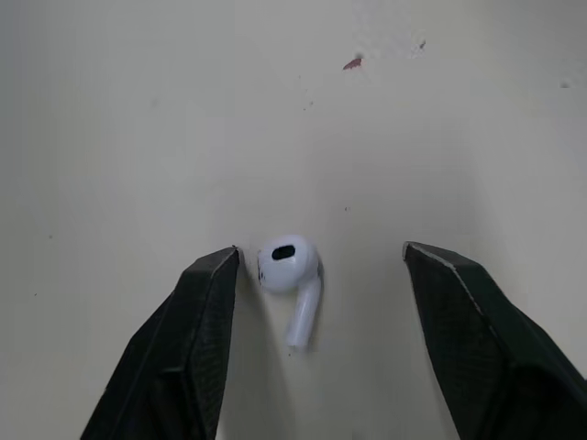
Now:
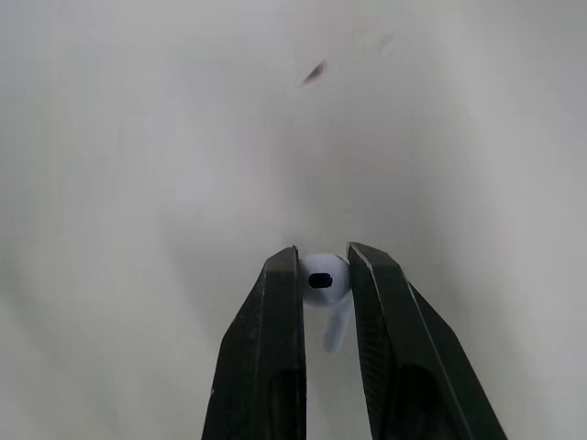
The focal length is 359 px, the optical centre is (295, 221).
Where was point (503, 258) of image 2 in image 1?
[574, 270]
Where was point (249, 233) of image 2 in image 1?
[266, 187]
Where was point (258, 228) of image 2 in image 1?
[277, 184]
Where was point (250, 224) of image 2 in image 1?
[269, 177]
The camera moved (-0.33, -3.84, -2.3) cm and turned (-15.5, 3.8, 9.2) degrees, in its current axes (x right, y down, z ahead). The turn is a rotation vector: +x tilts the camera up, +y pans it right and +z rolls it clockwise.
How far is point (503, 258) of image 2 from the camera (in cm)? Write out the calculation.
In image 1: (574, 270)
Lens distortion: small
With the camera's turn undone = (574, 270) rotated by (15.5, -3.8, -9.2) degrees = (538, 130)
Disparity in y = 130 - 258 = -128 px
Pixels from centre = 130 - 221 = -91 px
Depth = (focal length * move down - pixels from centre * move ahead) / disparity = (359 * (-3.84) - (-91) * (-2.3)) / (-128) = (-1378.56 - 209.3) / (-128) = -1587.86 / (-128) = 12.4 cm
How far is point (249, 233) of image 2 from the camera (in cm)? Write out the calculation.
In image 1: (266, 187)
Lens distortion: small
With the camera's turn undone = (266, 187) rotated by (15.5, -3.8, -9.2) degrees = (226, 91)
Disparity in y = 91 - 233 = -142 px
Pixels from centre = 91 - 221 = -130 px
Depth = (focal length * move down - pixels from centre * move ahead) / disparity = (359 * (-3.84) - (-130) * (-2.3)) / (-142) = (-1378.56 - 299) / (-142) = -1677.56 / (-142) = 11.8 cm
